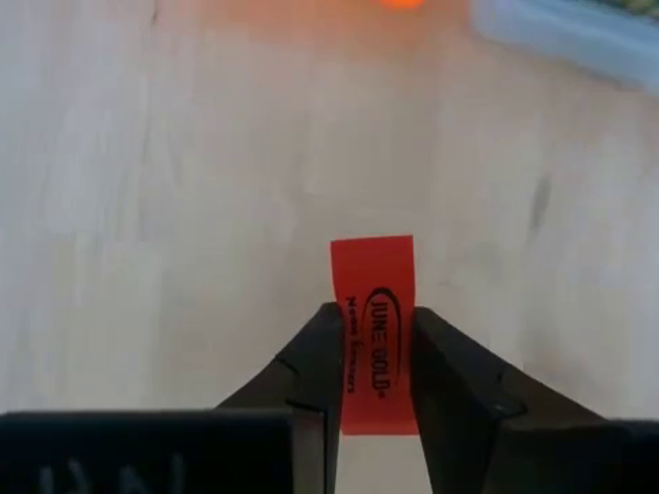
Input: Quick one: depth of pixel (617, 233)? Answer in a sentence.
Output: The camera is separated from pixel (617, 233) by 0.181 m.
Input: Range to the red eraser at (372, 334)? Answer in a sentence.
Output: In camera coordinates, the red eraser at (372, 334) has a depth of 0.103 m.
Input: the depth at pixel (412, 194)? Answer in a sentence.
Output: Looking through the camera, pixel (412, 194) is about 0.175 m away.
Input: What distance is there between the red eraser at (372, 334) and pixel (405, 158)? Answer in a sentence.
Output: Pixel (405, 158) lies at a distance from the red eraser at (372, 334) of about 0.093 m.
Input: depth of pixel (614, 240)
Answer in a sentence.
Output: Relative to the camera, pixel (614, 240) sits at a depth of 0.180 m.
Input: How much distance lies between pixel (25, 24) and pixel (43, 244), point to point? Answer in a sentence.
Output: From pixel (25, 24) to pixel (43, 244) it is 0.083 m.
Input: please estimate depth for pixel (43, 244)
Answer in a sentence.
Output: Judging by eye, pixel (43, 244) is 0.163 m from the camera.
Input: In this picture, how far from the camera is pixel (407, 157)? Answer in a sentence.
Output: Seen from the camera, pixel (407, 157) lies at a depth of 0.175 m.
